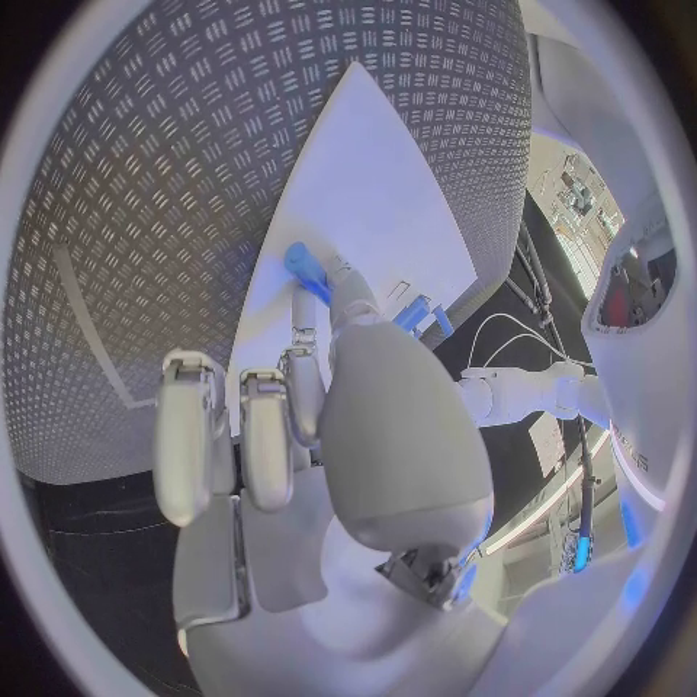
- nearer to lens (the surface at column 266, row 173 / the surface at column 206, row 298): The surface at column 266, row 173.
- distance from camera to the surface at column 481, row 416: 35 centimeters.
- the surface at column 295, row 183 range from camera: 8 centimeters.
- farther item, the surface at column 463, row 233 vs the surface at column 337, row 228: The surface at column 463, row 233.
